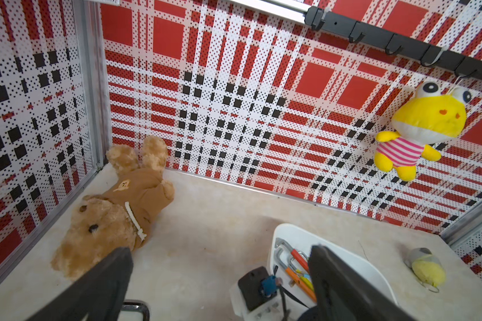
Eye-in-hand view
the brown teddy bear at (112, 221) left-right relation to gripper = Left
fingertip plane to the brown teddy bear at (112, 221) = 174 mm
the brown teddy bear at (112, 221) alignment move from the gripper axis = Left 179 mm and down 163 mm
